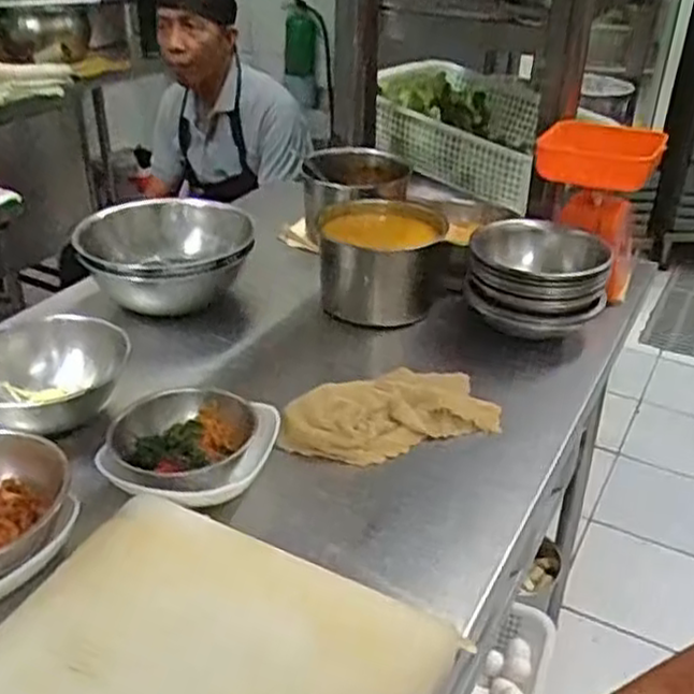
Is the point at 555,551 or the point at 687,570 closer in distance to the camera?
the point at 555,551

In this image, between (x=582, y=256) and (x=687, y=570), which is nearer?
(x=582, y=256)

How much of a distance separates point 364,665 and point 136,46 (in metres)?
2.08

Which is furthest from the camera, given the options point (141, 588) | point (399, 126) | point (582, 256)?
point (399, 126)

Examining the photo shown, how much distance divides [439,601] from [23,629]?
0.32 meters

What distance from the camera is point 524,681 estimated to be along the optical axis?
125.3 cm

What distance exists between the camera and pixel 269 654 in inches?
21.73

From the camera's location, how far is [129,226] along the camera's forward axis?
1.07m

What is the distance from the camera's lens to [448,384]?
880mm

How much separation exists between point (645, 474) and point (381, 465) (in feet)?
5.03

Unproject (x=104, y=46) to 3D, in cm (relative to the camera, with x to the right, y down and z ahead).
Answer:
(-66.0, -81.8, 217.1)

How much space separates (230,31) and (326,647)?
1.41m

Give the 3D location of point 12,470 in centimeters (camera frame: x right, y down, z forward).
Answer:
(-29.1, 10.7, 68.8)

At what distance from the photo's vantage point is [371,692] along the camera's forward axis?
53.4cm

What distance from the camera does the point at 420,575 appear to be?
25.94 inches

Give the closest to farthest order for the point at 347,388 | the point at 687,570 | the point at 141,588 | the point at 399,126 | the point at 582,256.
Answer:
the point at 141,588 < the point at 347,388 < the point at 582,256 < the point at 399,126 < the point at 687,570

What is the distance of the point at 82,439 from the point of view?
86.5 cm

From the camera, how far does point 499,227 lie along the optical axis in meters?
1.03

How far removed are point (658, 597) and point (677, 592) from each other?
0.155 ft

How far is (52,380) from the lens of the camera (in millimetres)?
855

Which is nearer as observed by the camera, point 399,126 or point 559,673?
point 399,126

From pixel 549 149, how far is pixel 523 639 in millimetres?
797

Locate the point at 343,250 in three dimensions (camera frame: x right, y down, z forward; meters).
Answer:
(-0.004, -0.118, 0.967)
